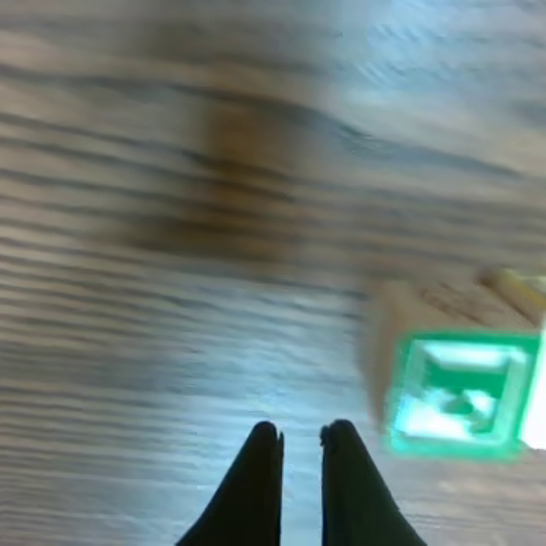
Q: Quick one: is the green-bordered block under 0.01 meters wide? True or false?
A: false
Q: In this picture, how far from the camera is the green-bordered block? Answer in a sentence.
A: That's 0.092 meters.
